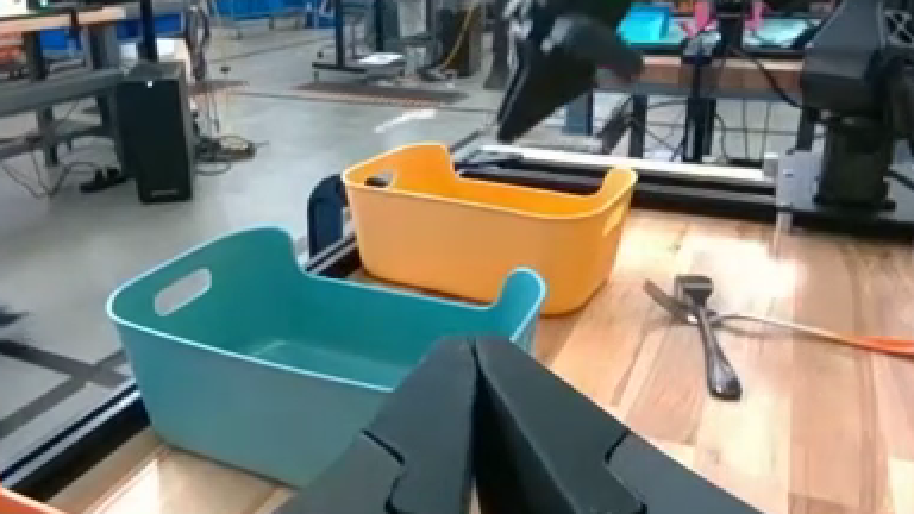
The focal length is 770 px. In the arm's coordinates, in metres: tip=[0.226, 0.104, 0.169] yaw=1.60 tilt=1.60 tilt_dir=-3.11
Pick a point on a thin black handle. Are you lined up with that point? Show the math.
Thin black handle: pixel (717, 362)
Spot straight below the gripper: below the picture
Gap right in the picture ≈ 0.169 m
Gap up in the picture ≈ 0.317 m
Picture right, in the arm's axes = (cos(yaw), sin(yaw)) = (cos(1.60), sin(1.60)) = (-0.029, 1.000)
Picture up, in the arm's axes = (-sin(yaw), cos(yaw)) = (-1.000, -0.029)
Move = gap right × picture right + gap up × picture up = 0.169 × (-0.029, 1.000) + 0.317 × (-1.000, -0.029) = (-0.322, 0.160) m
New position = tip + move = (0.226, 0.104) + (-0.322, 0.160) = (-0.096, 0.264) m
Length of the move = √((-0.322)² + 0.160²) = 0.360 m
Lined up (within 0.02 m)? 0.360 ≥ 0.02, so no
